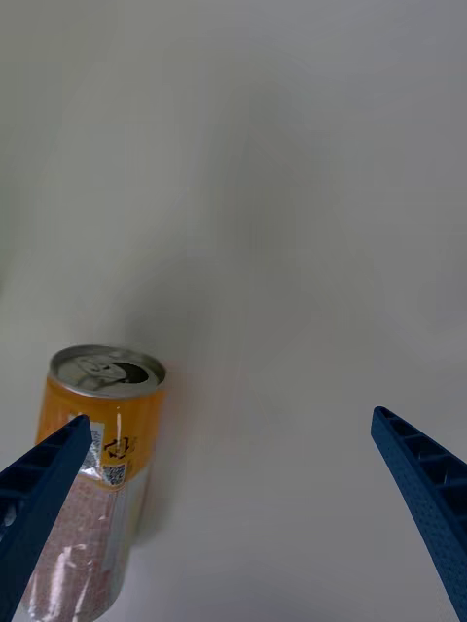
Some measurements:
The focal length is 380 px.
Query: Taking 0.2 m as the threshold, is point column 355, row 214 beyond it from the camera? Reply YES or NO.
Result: NO
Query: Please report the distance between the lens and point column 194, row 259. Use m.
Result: Close to 0.184 m.
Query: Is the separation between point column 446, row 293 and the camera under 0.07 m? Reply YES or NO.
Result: NO
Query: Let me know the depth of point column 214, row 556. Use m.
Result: Close to 0.212 m.
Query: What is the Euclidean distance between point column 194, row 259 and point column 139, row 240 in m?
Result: Around 0.030 m, point to point.
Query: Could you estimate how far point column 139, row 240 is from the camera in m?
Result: It's 0.190 m away.
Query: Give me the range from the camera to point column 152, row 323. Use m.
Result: 0.197 m.
